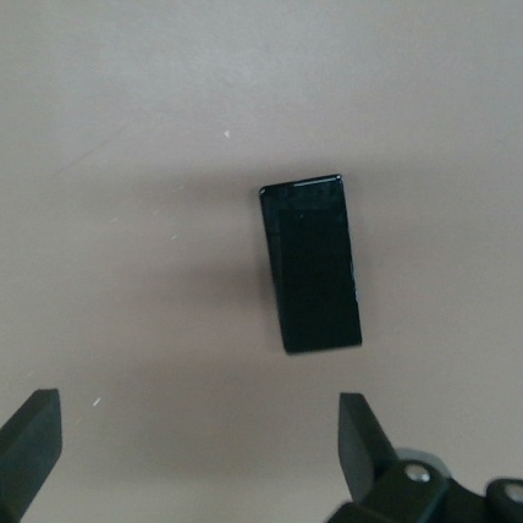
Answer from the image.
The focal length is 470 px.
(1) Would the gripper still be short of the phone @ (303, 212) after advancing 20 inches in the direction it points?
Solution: No
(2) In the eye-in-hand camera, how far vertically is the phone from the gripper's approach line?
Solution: Offset is 1.9 inches up.
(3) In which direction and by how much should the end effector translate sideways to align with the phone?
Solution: 2.8 inches right, more or less.
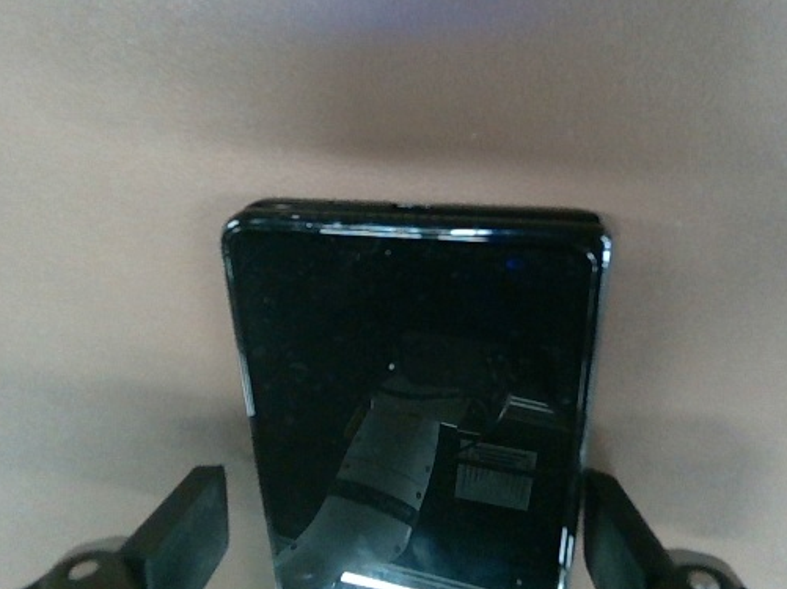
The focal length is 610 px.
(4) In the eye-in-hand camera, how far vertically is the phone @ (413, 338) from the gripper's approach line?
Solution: Offset is 2.0 inches up.
